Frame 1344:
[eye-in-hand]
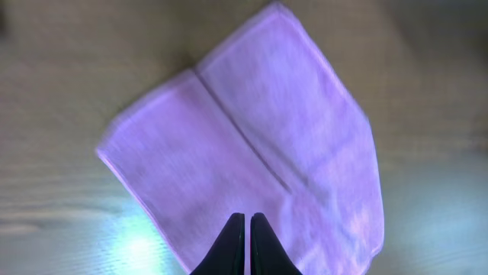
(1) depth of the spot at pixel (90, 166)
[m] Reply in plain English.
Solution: From the viewpoint of this photo, the spot at pixel (90, 166) is 0.227 m away.
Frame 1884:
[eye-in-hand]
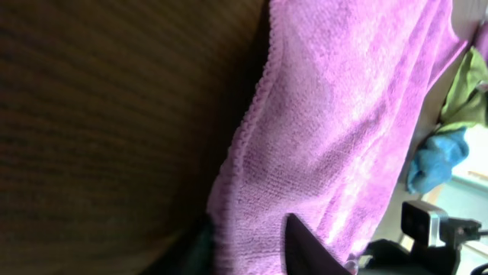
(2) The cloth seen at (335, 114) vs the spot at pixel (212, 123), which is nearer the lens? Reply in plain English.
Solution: Between the spot at pixel (212, 123) and the cloth seen at (335, 114), the nearer to the camera turns out to be the spot at pixel (212, 123).
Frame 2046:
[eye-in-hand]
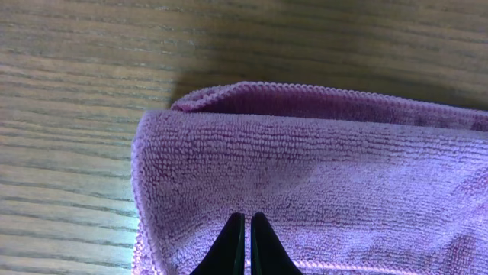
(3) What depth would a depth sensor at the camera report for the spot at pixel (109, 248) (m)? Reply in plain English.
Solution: The spot at pixel (109, 248) appears at a camera distance of 0.136 m.
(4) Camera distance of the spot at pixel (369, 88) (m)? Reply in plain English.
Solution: Measured from the camera, the spot at pixel (369, 88) is 0.123 m away.
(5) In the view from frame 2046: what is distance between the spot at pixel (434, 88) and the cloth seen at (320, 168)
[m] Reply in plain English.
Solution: The distance from the spot at pixel (434, 88) to the cloth seen at (320, 168) is 0.077 m.
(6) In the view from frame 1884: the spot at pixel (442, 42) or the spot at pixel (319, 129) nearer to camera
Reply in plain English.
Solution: In the comparison between the spot at pixel (442, 42) and the spot at pixel (319, 129), the closer to the camera is the spot at pixel (319, 129).
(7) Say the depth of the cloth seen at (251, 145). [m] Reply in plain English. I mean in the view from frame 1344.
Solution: From the lens, the cloth seen at (251, 145) is about 0.265 m away.
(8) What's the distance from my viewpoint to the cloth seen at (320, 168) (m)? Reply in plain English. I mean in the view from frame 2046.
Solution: The z-distance from the camera to the cloth seen at (320, 168) is 0.103 m.
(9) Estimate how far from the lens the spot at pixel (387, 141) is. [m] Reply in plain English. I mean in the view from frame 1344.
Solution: The spot at pixel (387, 141) lies at roughly 0.312 m from the camera.
